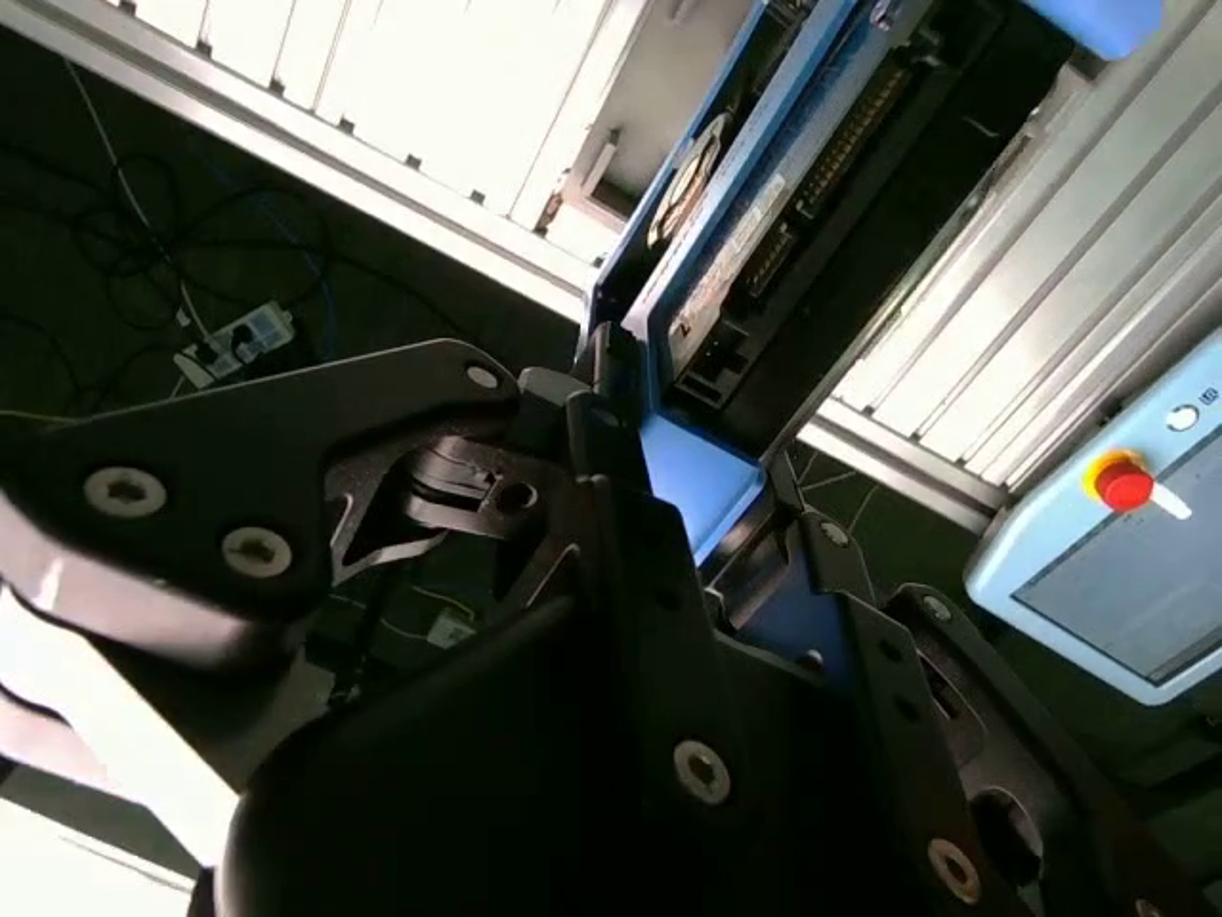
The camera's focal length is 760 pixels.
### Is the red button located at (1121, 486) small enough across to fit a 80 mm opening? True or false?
true

